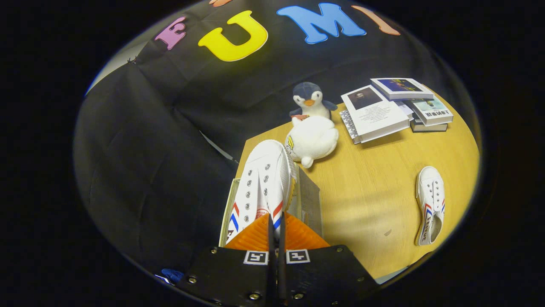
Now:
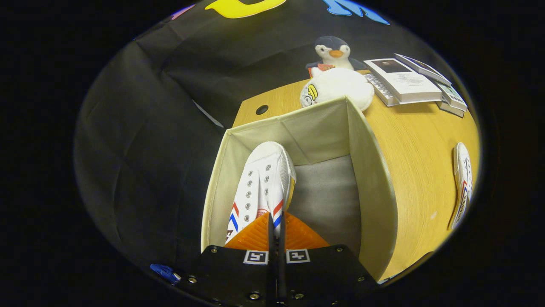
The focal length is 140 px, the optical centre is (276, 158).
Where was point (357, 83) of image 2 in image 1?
[324, 131]
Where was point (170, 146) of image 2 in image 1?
[189, 176]
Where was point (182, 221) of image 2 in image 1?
[198, 236]
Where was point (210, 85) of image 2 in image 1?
[219, 125]
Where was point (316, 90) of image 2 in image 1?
[292, 142]
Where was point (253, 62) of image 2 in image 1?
[252, 106]
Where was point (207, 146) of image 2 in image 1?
[219, 175]
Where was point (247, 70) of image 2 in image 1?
[247, 113]
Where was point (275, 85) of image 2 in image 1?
[272, 125]
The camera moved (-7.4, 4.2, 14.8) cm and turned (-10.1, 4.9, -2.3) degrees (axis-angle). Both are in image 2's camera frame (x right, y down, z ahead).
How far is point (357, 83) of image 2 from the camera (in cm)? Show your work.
Same point in image 1: (324, 131)
Lens distortion: too large to triangulate
Estimated depth ≈ 23.3 cm
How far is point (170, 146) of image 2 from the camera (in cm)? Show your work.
Same point in image 1: (189, 176)
Lens distortion: too large to triangulate
Estimated depth ≈ 54.5 cm
